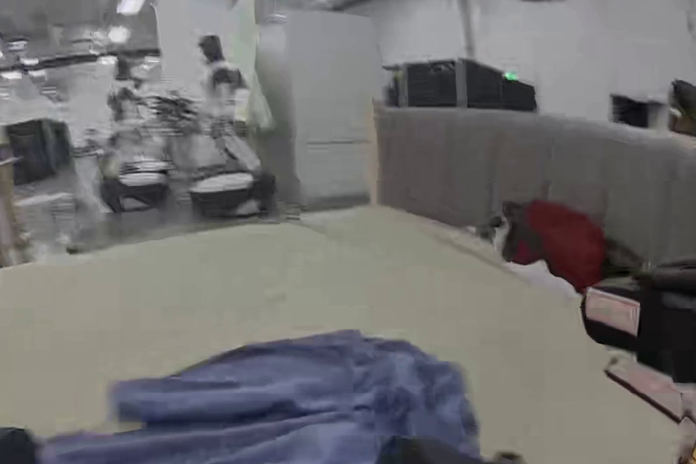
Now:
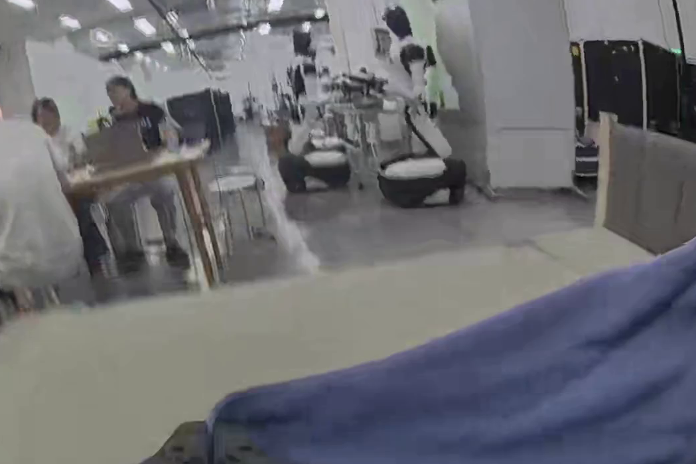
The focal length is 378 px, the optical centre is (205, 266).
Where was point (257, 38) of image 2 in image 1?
[102, 69]
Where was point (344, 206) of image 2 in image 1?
[158, 222]
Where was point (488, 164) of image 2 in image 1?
[297, 177]
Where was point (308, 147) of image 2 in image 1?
[127, 168]
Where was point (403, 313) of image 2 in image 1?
[135, 276]
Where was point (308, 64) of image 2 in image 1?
[127, 88]
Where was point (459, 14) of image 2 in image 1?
[277, 40]
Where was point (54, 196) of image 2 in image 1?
out of view
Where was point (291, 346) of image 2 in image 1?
[24, 308]
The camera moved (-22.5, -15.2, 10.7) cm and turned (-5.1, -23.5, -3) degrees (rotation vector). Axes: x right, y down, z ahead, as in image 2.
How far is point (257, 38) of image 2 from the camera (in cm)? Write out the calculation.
Same point in image 1: (102, 69)
Lens distortion: too large to triangulate
Depth by eye ≈ 640.6 cm
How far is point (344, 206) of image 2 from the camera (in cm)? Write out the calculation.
Same point in image 1: (158, 222)
Lens distortion: too large to triangulate
Depth by eye ≈ 298.0 cm
